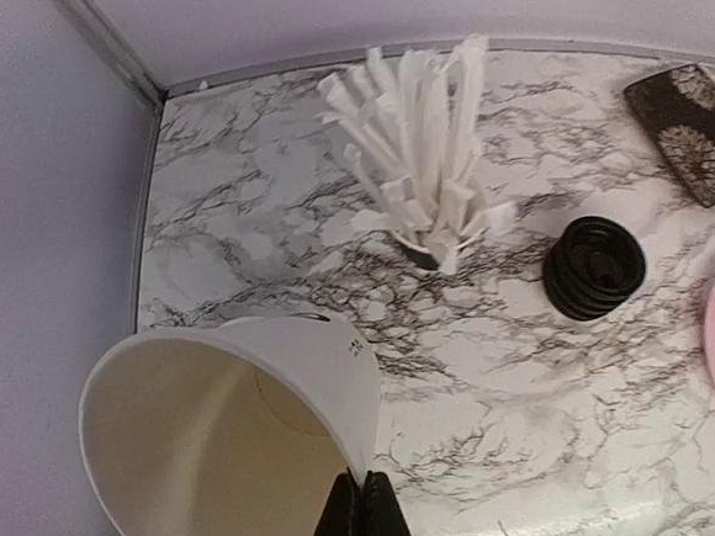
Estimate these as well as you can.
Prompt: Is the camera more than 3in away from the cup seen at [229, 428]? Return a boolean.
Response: True

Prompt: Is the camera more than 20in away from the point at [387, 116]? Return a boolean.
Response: False

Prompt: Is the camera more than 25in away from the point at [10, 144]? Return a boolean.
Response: False

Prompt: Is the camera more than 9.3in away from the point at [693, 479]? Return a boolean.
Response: True

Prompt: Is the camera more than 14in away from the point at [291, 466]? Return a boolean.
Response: False

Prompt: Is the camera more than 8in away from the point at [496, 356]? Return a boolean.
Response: True

